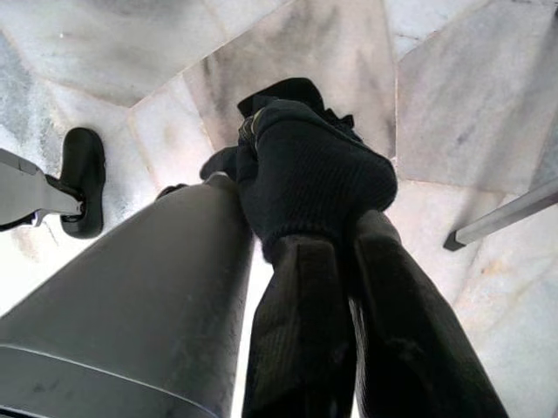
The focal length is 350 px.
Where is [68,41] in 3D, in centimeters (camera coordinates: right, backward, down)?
(-34.3, -56.6, -26.5)

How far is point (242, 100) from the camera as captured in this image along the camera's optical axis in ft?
1.916

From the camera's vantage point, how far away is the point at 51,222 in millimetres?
623

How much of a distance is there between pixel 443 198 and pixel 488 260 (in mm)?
154

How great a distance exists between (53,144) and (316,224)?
660 mm

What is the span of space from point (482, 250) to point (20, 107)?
33.60 inches

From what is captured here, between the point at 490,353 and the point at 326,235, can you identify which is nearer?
the point at 326,235

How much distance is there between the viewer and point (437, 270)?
0.658 metres

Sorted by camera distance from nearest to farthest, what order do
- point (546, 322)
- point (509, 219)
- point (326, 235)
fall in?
point (326, 235), point (509, 219), point (546, 322)

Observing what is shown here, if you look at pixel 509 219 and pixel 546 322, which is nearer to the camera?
pixel 509 219

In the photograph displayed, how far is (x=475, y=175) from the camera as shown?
62.1cm

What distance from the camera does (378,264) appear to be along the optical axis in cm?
6.5

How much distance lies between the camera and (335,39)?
57.0 centimetres

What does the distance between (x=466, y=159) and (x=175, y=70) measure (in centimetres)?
52.2

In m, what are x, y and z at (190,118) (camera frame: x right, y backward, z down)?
(-0.151, -0.591, -0.144)

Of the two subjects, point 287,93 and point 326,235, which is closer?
point 326,235

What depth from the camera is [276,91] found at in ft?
1.891

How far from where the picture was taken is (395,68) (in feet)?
1.913

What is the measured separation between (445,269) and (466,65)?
0.363 meters

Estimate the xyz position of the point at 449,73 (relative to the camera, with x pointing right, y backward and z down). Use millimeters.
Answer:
(286, -588, -220)

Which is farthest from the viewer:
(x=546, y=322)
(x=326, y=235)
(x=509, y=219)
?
(x=546, y=322)

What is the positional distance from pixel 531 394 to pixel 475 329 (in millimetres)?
185

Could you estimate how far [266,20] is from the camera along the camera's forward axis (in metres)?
0.562
